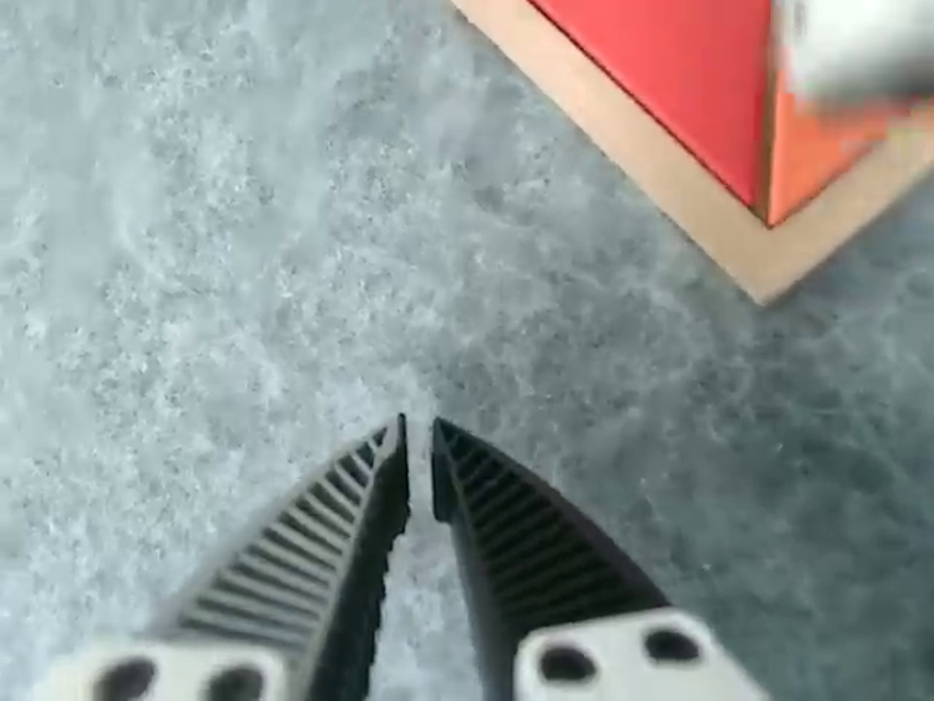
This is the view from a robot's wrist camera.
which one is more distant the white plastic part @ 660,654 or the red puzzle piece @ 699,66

red puzzle piece

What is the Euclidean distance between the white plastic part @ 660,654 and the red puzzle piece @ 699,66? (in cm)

9.0

